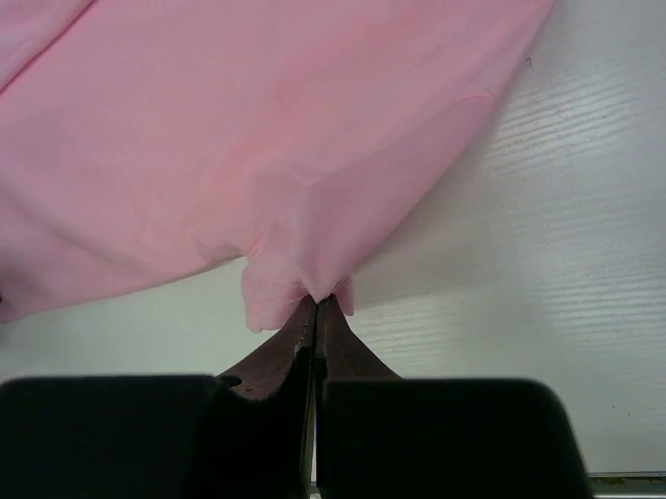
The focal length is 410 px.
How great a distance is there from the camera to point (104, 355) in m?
0.358

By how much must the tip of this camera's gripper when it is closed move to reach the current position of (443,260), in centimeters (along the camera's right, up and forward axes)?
(7.2, 1.4, 10.2)

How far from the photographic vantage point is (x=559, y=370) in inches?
9.29

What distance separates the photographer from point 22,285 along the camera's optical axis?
0.385 metres

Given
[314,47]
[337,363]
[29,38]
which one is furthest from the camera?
[29,38]

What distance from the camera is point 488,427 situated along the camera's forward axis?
0.031m

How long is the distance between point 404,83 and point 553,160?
0.314 feet

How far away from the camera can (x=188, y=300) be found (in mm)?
320

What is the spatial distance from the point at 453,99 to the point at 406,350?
0.510 feet

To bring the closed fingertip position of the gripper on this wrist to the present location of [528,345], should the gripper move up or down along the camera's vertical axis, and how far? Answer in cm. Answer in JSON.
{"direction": "down", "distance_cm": 3.6}

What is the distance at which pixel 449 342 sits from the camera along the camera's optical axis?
25.5 cm

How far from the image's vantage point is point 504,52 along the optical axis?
0.734 feet

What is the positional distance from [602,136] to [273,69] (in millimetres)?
203

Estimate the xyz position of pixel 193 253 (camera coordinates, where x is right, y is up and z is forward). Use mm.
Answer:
(-108, 0, 312)

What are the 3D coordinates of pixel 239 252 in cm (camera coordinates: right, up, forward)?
(-6.8, 0.0, 29.3)

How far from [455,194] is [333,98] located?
0.098m

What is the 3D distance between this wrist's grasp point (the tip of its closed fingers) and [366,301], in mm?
124

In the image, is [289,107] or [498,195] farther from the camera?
[289,107]

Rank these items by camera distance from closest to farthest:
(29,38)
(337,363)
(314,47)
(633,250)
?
(337,363) < (633,250) < (314,47) < (29,38)

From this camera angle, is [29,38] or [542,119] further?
[29,38]

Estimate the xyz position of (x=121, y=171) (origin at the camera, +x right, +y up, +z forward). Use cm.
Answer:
(-17.2, 6.6, 32.9)

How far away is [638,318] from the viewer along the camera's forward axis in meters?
0.220

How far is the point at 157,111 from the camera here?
31.1 cm

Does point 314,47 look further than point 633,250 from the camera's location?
Yes

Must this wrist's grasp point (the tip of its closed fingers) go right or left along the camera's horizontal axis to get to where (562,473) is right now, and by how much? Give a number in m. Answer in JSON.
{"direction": "right", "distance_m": 0.022}

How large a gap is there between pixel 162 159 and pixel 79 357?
7.92 inches

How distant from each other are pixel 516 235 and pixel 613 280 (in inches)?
2.18
